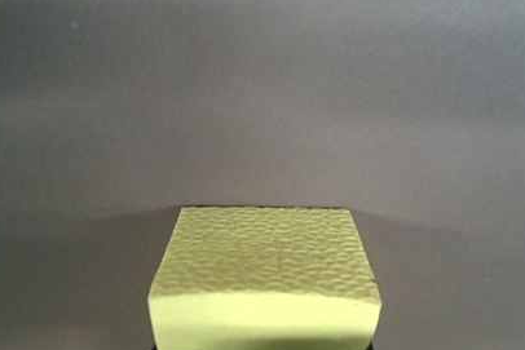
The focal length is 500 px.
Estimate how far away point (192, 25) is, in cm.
15.9
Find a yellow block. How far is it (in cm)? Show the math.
Position in the image: (265, 295)
Edge pixels: (155, 337), (371, 337)
Apparent size = 371 − 155 = 216 px
True size ≈ 5.1 cm
Distance = focal length × true size ÷ apparent size = 500 × 5.1 ÷ 216 = 11.8 cm
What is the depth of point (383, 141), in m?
0.174
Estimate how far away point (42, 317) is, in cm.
19.4
